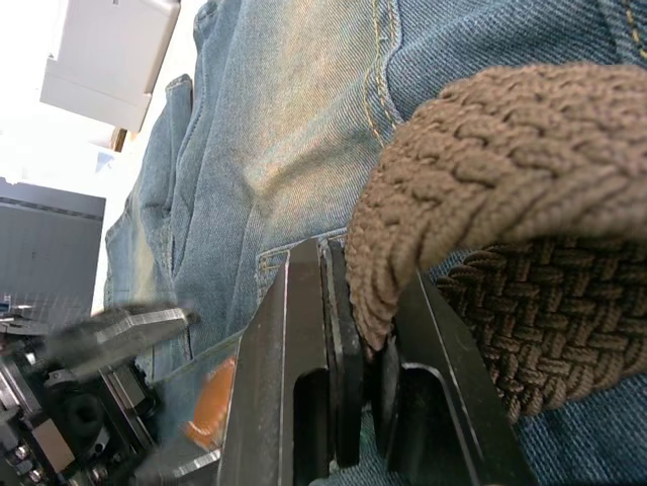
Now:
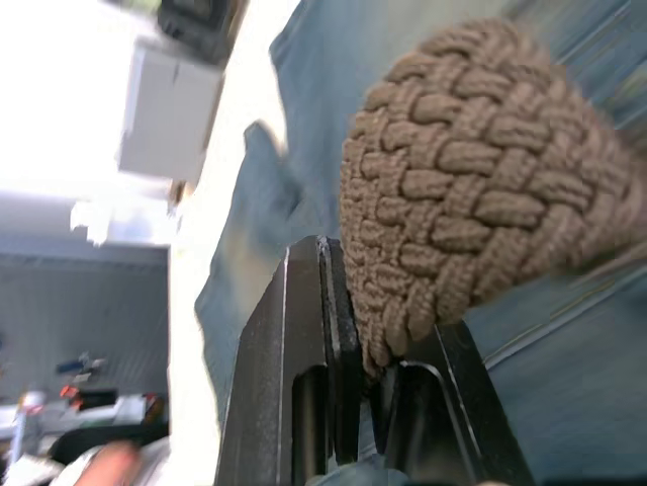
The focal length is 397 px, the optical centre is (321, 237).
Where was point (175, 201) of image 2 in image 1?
[115, 149]
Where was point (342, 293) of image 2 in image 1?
on the gripper
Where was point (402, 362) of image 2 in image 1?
on the gripper
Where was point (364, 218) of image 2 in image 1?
moved
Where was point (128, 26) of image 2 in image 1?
out of view
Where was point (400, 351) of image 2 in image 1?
on the gripper
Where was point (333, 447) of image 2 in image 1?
on the gripper
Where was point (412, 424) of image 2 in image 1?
on the gripper
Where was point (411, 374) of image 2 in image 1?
on the gripper
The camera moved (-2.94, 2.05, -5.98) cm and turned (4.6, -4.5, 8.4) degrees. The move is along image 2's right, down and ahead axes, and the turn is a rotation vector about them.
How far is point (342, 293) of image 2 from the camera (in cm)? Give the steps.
In image 1: it moves with the camera, so can't triangulate
Depth by eye ≈ 6.8 cm
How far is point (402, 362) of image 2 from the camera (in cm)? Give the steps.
In image 1: it moves with the camera, so can't triangulate
Depth by eye ≈ 5.8 cm
